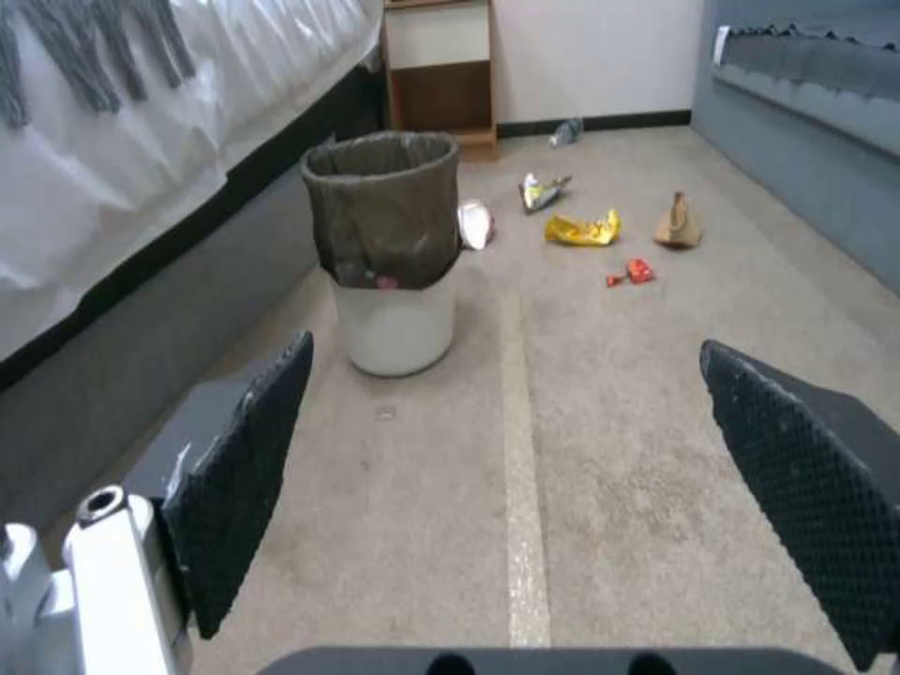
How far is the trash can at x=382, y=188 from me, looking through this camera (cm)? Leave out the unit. 62.7
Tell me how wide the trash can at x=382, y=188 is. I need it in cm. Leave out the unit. 22.1
